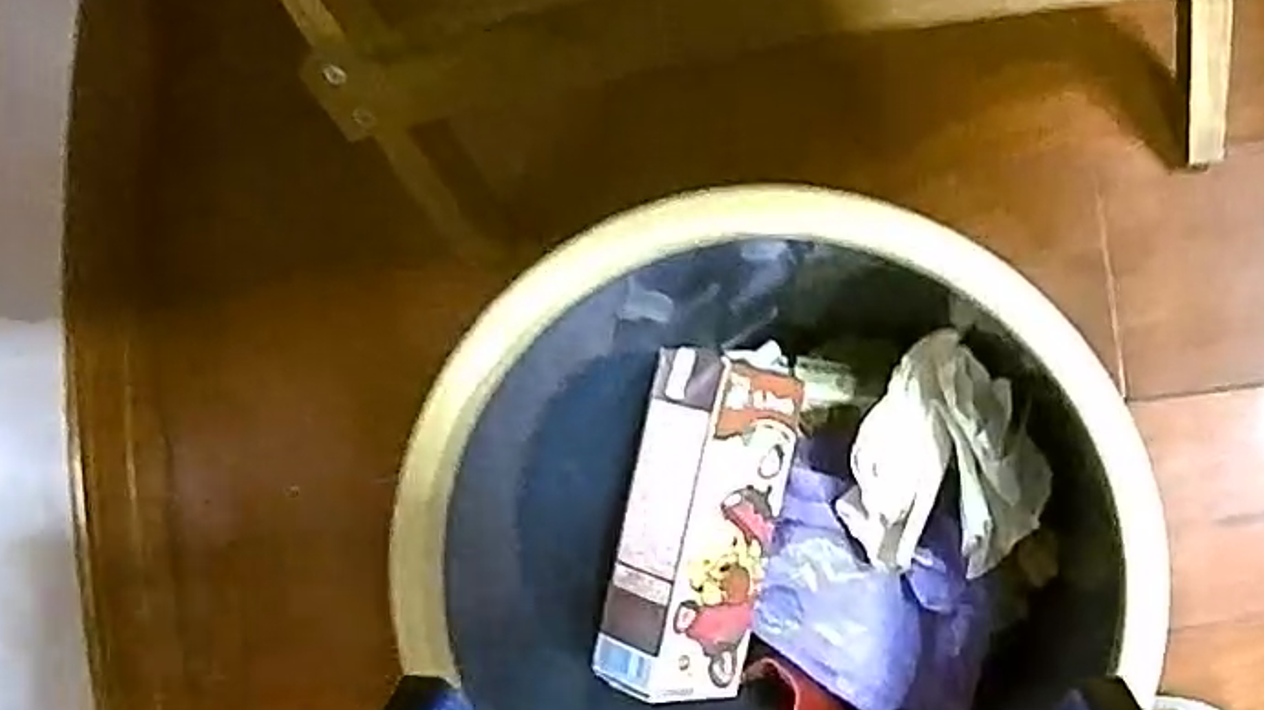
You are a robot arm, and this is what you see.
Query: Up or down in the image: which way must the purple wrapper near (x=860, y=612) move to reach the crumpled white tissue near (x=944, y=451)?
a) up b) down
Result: a
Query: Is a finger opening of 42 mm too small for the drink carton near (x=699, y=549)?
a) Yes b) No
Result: a
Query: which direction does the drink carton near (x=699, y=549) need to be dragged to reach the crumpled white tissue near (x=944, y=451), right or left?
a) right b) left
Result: a
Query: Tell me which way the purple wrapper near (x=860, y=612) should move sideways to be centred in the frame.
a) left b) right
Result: a
